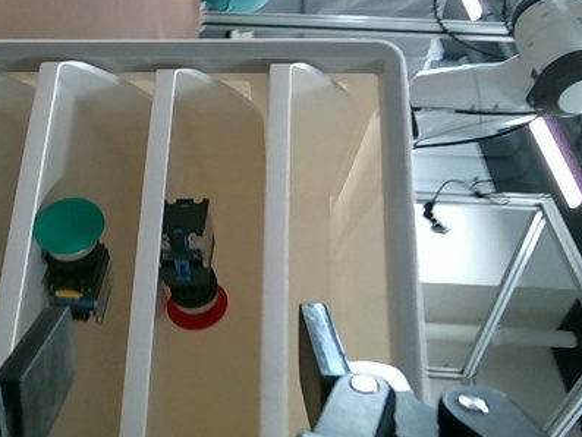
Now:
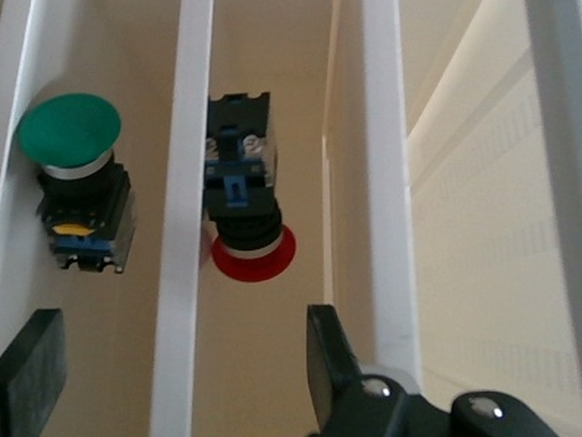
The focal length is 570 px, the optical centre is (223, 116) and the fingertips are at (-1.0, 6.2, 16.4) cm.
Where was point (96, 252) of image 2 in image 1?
[83, 308]
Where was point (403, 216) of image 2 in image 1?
[283, 296]
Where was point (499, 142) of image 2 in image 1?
[370, 235]
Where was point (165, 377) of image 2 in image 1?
[130, 398]
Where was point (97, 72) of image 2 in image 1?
[87, 168]
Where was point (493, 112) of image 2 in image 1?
[368, 212]
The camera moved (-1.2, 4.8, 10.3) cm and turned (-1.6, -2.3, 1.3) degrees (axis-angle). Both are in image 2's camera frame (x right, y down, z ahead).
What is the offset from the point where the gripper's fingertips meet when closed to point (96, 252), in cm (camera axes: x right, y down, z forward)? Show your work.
Match in image 1: (83, 308)
Lens distortion: small
Corrected for the turn = (83, 308) rotated by (1.6, 2.3, -1.3) degrees = (112, 292)
Shift in y = 292 − 252 = 40 px
Pixels from centre = 292 − 116 = 176 px
Depth = (focal length × move down − pixels from centre × move ahead) ÷ shift = (570 × 4.8 − 176 × 10.3) ÷ 40 = (2736 − 1812.8) ÷ 40 = 923.2 ÷ 40 = 23.1 cm
Right of the camera = (x − centre x) × depth ÷ focal length = (96 − 223) × 23.1 ÷ 570 = -5.1 cm
Down from the camera = (y − centre y) × depth ÷ focal length = (252 − 116) × 23.1 ÷ 570 = 5.5 cm
Offset = (right, down, depth) − fingertips = (-5.1, 5.5, 23.1) − (-1.0, 6.2, 16.4) = (-4.1, -0.7, 6.7) cm
Would closing now pinch that exact spot? no
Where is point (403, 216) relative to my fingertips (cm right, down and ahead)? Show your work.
Match in image 1: (283, 296)
Lens distortion: small
Corrected for the turn = (283, 296) rotated by (1.6, 2.3, -1.3) degrees = (310, 278)
Shift in x = 310 − 403 = -93 px
Pixels from centre = 310 − 223 = 87 px
Depth = (focal length × move right − pixels from centre × move ahead) ÷ shift = (570 × (-1.2) − 87 × 10.3) ÷ (-93) = (-684 − 896.1) ÷ (-93) = -1580.1 ÷ (-93) = 17.0 cm
Right of the camera = (x − centre x) × depth ÷ focal length = (403 − 223) × 17.0 ÷ 570 = 5.4 cm
Down from the camera = (y − centre y) × depth ÷ focal length = (216 − 116) × 17.0 ÷ 570 = 3.0 cm
Offset = (right, down, depth) − fingertips = (5.4, 3.0, 17.0) − (-1.0, 6.2, 16.4) = (6.4, -3.2, 0.6) cm
Would closing now pinch that exact spot? no
